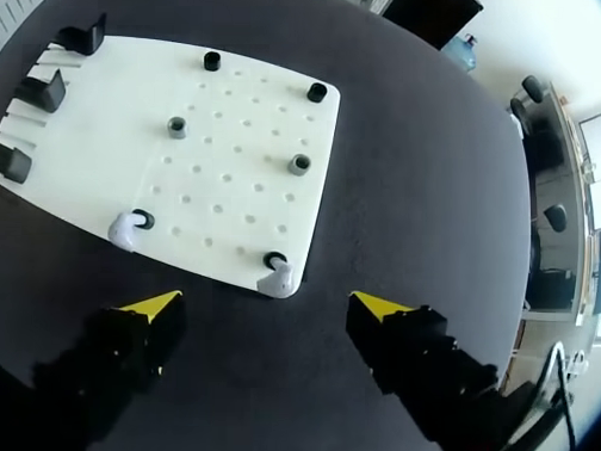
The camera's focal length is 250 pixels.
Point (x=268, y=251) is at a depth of 5.9 in.
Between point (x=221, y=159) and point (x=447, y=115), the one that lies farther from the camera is point (x=447, y=115).
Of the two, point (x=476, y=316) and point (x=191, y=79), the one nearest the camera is point (x=191, y=79).
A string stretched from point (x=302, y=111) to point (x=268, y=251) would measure 3.9 in.
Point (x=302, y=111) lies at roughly 6.6 in from the camera.
